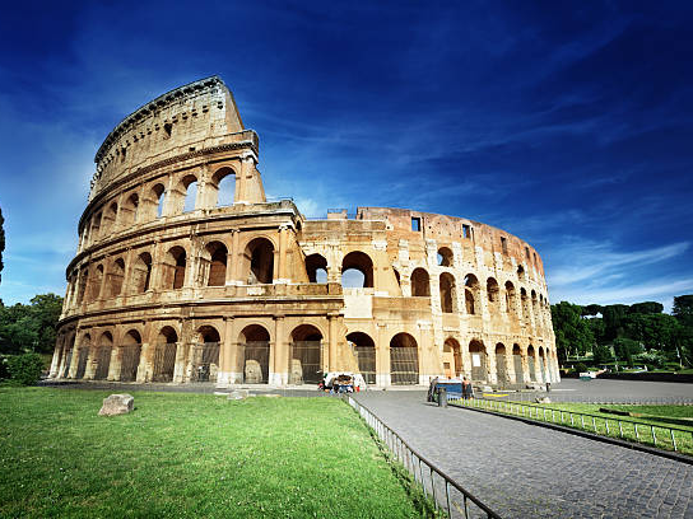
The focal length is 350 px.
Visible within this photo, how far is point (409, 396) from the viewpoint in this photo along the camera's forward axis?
704 inches

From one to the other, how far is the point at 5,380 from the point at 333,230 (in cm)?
2048

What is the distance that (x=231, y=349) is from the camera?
19.6 meters

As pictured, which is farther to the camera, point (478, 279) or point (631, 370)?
point (631, 370)

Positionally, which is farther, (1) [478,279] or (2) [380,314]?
(1) [478,279]

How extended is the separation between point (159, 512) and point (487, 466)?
5.02 metres

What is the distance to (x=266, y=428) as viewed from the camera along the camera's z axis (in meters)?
8.25

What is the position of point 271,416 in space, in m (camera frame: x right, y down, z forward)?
(-2.16, 4.53, 9.97)

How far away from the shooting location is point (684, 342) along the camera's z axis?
194 feet

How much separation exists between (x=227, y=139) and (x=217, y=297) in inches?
430

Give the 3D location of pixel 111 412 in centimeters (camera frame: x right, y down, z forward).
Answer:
(-647, 422, 930)

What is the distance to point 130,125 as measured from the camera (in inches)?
1144

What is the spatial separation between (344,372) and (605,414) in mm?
11078

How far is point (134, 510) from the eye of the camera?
12.1 ft

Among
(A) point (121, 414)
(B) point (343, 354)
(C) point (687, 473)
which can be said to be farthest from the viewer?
(B) point (343, 354)

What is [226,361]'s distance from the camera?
19.5 m

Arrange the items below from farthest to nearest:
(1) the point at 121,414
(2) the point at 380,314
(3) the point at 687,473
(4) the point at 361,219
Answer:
1. (4) the point at 361,219
2. (2) the point at 380,314
3. (1) the point at 121,414
4. (3) the point at 687,473

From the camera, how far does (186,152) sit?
952 inches

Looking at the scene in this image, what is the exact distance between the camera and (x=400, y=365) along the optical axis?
2359 cm

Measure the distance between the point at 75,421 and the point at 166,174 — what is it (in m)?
20.4

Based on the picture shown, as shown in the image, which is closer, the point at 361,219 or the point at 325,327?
the point at 325,327

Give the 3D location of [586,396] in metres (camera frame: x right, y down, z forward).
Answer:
(12.87, 7.37, 19.49)

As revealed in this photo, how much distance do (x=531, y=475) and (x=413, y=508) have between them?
2578 millimetres
